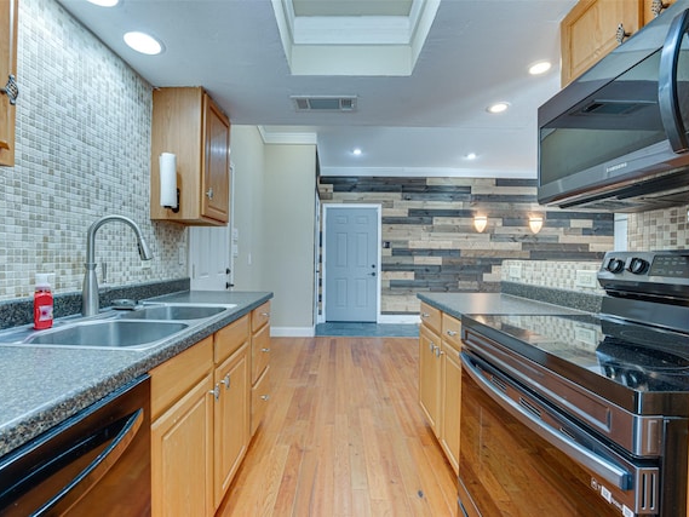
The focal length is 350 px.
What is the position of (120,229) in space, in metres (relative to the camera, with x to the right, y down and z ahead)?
(-1.16, -0.15, 1.76)

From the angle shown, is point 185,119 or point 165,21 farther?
point 185,119

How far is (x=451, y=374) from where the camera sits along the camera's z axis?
1746 millimetres

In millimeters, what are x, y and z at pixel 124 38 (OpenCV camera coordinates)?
(-1028, -1027, 1584)

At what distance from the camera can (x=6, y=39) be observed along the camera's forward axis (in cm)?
82

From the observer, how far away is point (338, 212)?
5922 millimetres

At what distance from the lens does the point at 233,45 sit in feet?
5.49

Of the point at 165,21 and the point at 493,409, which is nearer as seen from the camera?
the point at 493,409

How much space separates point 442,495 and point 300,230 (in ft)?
11.6

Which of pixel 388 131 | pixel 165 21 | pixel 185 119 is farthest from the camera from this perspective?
pixel 388 131

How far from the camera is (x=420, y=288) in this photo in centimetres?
592

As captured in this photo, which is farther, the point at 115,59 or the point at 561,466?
the point at 115,59

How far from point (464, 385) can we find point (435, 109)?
1891 millimetres

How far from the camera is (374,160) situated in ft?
17.6

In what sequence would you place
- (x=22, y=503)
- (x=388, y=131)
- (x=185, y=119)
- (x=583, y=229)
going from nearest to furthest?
1. (x=22, y=503)
2. (x=185, y=119)
3. (x=388, y=131)
4. (x=583, y=229)

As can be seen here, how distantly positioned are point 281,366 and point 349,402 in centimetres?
106

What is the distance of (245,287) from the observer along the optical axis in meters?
3.86

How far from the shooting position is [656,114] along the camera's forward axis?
3.00 feet

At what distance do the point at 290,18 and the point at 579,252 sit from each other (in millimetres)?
6076

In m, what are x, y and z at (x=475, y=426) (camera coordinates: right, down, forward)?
(0.49, 0.63, 1.31)

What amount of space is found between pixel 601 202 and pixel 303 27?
1.76m

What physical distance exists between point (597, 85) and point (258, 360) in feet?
6.50

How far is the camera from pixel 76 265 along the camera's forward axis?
142 centimetres
